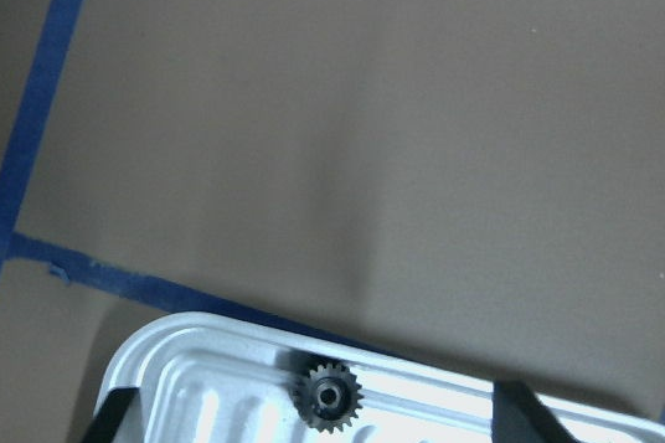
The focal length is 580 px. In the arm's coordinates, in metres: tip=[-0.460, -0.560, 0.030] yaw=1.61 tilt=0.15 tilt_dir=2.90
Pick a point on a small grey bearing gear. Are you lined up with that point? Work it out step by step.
Small grey bearing gear: pixel (326, 395)
Spot straight below the gripper: (303, 369)
Error right in the image ≈ 0.008 m
Error up in the image ≈ -0.008 m
Image right, in the arm's axes = (cos(yaw), sin(yaw)) = (cos(1.61), sin(1.61)) = (-0.039, 0.999)
Image up, in the arm's axes = (-sin(yaw), cos(yaw)) = (-0.999, -0.039)
Move = error right × image right + error up × image up = 0.008 × (-0.039, 0.999) + (-0.008) × (-0.999, -0.039) = (0.008, 0.008) m
New position = tip + move = (-0.460, -0.560) + (0.008, 0.008) = (-0.452, -0.552) m
Length of the move = √(0.008² + 0.008²) = 0.011 m
Lined up (within 0.02 m)? 0.011 < 0.02, so yes
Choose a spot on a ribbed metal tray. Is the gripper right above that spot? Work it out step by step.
Ribbed metal tray: pixel (220, 425)
Spot straight below the gripper: (303, 369)
Error right in the image ≈ -0.028 m
Error up in the image ≈ -0.019 m
Image right, in the arm's axes = (cos(yaw), sin(yaw)) = (cos(1.61), sin(1.61)) = (-0.039, 0.999)
Image up, in the arm's axes = (-sin(yaw), cos(yaw)) = (-0.999, -0.039)
Move = error right × image right + error up × image up = -0.028 × (-0.039, 0.999) + (-0.019) × (-0.999, -0.039) = (0.020, -0.027) m
New position = tip + move = (-0.460, -0.560) + (0.020, -0.027) = (-0.440, -0.587) m
Length of the move = √(0.020² + (-0.027)²) = 0.034 m
Lined up (within 0.02 m)? 0.034 ≥ 0.02, so no
